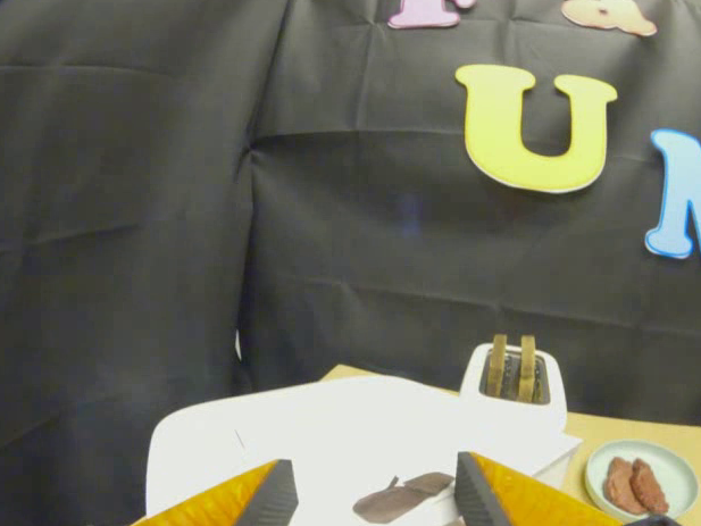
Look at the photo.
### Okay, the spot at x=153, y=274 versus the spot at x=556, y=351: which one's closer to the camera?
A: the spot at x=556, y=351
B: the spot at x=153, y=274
A

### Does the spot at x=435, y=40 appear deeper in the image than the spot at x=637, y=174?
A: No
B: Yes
B

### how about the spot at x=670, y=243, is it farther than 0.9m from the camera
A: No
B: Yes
A

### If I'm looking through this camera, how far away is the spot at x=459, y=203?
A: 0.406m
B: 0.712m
B

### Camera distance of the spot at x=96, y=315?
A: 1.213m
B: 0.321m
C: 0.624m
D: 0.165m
C

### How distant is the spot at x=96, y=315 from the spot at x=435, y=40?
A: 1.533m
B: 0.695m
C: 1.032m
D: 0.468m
C

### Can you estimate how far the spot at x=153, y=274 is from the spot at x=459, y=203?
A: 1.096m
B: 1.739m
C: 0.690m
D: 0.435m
C

